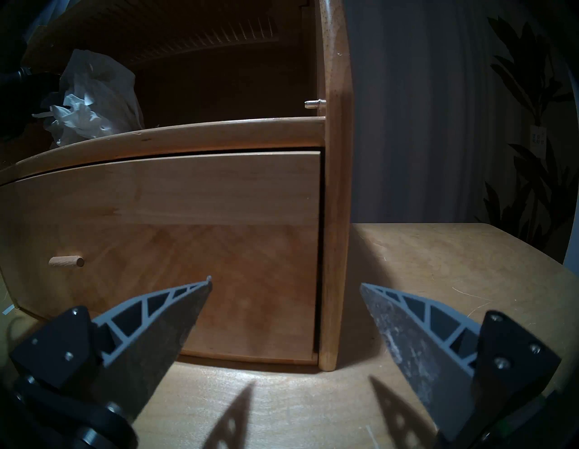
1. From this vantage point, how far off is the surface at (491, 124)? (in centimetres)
Roughly 83.7 centimetres.
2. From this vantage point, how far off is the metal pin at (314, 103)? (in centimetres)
Roughly 13.5 centimetres.
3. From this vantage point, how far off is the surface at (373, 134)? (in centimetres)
Roughly 88.3 centimetres.
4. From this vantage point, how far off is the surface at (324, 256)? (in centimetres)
Roughly 12.8 centimetres.
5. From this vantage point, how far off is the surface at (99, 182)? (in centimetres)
Roughly 11.9 centimetres.
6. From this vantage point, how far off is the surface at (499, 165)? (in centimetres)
Roughly 88.2 centimetres.
